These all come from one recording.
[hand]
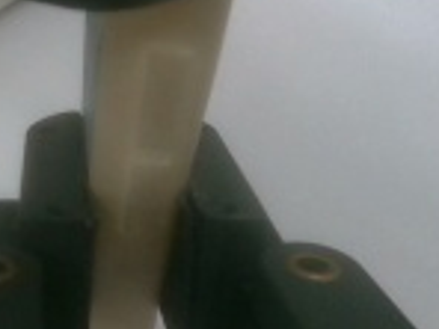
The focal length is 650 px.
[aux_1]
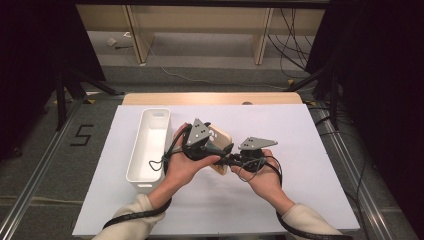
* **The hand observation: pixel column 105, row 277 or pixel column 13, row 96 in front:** Pixel column 105, row 277.
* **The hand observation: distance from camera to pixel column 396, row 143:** 25.6 centimeters.
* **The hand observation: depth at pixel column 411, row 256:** 22.8 centimeters.
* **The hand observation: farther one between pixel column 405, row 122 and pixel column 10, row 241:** Pixel column 405, row 122.
